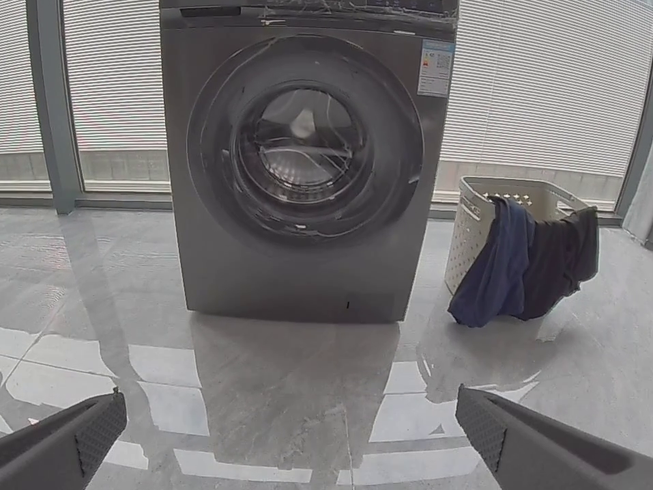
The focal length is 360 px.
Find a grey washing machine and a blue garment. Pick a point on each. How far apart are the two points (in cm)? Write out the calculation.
Grey washing machine: at (304, 82), depth ≈ 67.0 cm
Blue garment: at (490, 290), depth ≈ 79.1 cm
Gap across the image ≈ 64.6 cm
Depth gap = 79.1 − 67.0 = 12.1 cm
Straight-line distance = √(gap across the image² + depth gap²) = √(64.6² + 12.1²) = 65.7 cm
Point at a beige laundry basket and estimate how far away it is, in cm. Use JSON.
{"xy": [550, 202], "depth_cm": 99.5}
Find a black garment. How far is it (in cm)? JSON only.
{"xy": [563, 249], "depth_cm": 79.6}
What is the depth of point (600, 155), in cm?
147.7
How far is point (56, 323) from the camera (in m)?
0.876
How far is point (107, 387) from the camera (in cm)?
70.6
